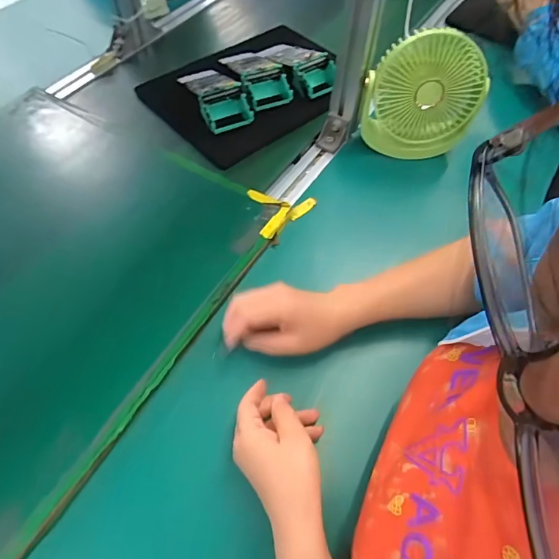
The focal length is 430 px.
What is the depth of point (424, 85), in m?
0.574
